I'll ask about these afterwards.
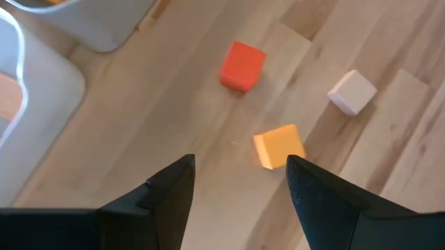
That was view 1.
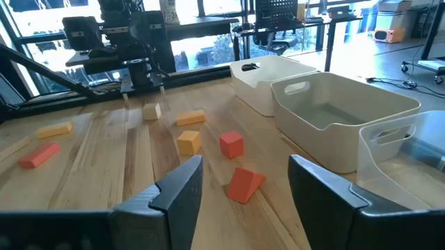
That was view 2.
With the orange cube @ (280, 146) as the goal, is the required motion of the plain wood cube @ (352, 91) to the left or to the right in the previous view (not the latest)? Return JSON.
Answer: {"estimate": "left"}
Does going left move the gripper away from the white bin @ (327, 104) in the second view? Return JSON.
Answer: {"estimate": true}
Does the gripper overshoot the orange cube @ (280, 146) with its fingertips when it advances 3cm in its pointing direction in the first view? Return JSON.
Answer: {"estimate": false}
